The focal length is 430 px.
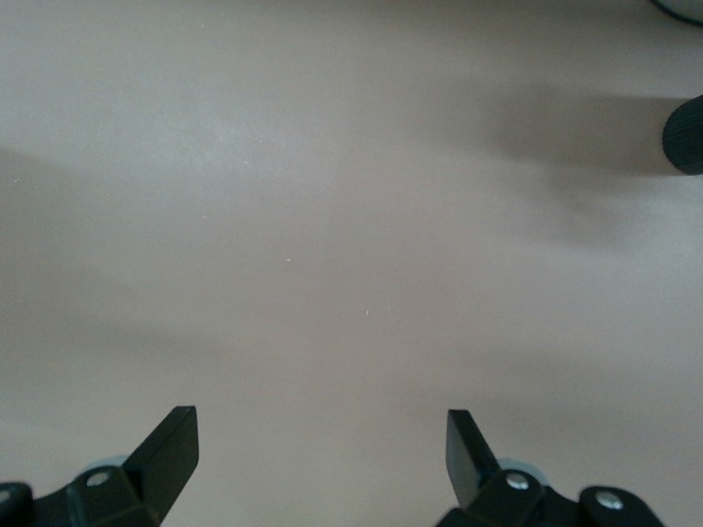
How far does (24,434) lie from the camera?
0.642 metres

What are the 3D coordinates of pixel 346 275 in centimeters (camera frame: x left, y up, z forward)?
(1.0, -1.3, 58.2)

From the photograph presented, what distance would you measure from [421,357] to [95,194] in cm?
51.2

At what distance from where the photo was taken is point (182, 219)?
59.0 centimetres

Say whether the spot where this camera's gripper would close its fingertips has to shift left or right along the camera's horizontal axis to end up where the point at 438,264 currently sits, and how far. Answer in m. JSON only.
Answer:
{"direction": "right", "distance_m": 0.124}

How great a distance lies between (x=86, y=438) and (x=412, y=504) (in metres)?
0.497

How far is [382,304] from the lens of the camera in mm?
583

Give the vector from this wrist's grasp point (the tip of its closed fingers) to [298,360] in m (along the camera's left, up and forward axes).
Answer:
(0.068, -0.075, 0.436)

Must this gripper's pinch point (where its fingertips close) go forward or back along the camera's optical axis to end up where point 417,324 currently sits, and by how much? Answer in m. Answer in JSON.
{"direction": "forward", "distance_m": 0.418}

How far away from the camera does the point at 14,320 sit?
2.046ft

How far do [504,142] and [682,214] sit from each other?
24.8 centimetres

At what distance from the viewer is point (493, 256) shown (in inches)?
22.28

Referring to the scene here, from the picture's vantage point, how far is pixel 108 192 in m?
0.595

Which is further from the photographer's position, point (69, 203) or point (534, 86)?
point (69, 203)

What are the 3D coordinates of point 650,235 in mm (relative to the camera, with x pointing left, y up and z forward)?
(-387, 39, 549)

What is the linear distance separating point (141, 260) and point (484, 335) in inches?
19.35

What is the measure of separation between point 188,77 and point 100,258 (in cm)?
28.4

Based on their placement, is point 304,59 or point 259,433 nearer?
point 304,59

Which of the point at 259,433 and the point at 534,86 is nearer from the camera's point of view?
the point at 534,86

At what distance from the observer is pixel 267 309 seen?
1.951ft

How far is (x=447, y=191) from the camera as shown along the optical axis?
561 mm

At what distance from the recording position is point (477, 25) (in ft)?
1.766

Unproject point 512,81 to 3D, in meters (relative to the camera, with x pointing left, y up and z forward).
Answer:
(-0.203, 0.236, 0.542)

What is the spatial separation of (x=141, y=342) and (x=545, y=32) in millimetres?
690

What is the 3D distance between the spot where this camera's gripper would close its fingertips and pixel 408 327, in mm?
429
